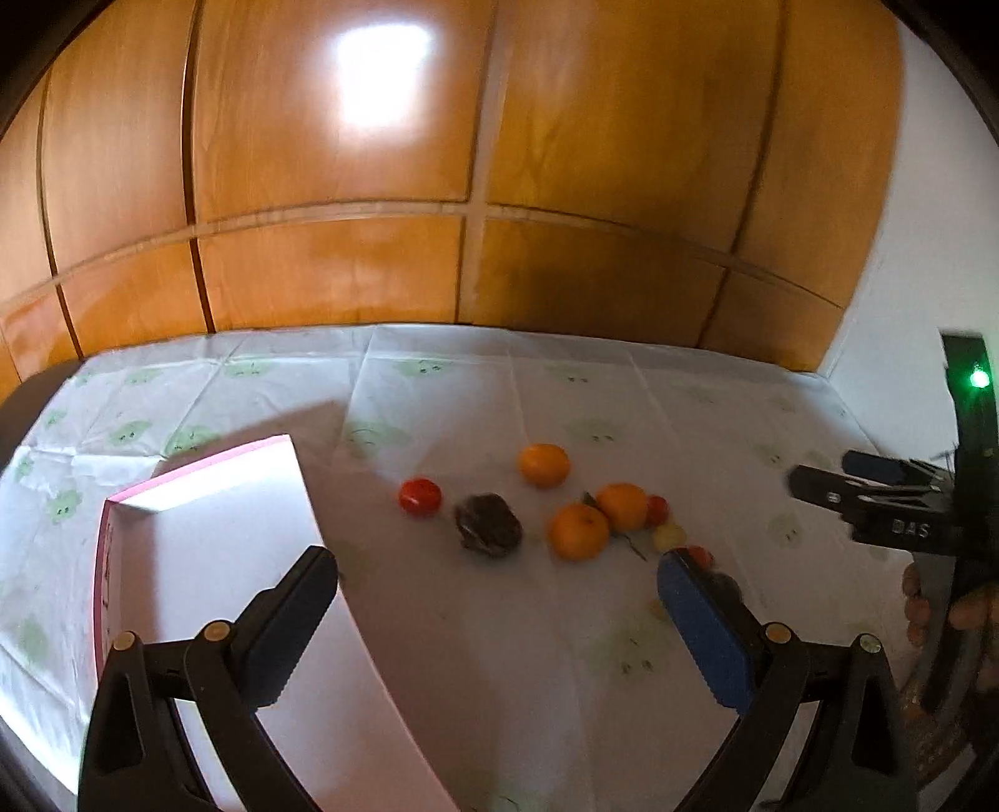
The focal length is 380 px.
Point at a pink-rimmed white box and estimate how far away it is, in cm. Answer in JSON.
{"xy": [195, 539], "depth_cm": 20.5}
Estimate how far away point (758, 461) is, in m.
0.363
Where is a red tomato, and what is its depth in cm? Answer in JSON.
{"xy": [421, 497], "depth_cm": 24.9}
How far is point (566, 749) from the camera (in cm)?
15.3
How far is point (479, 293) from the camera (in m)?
0.466
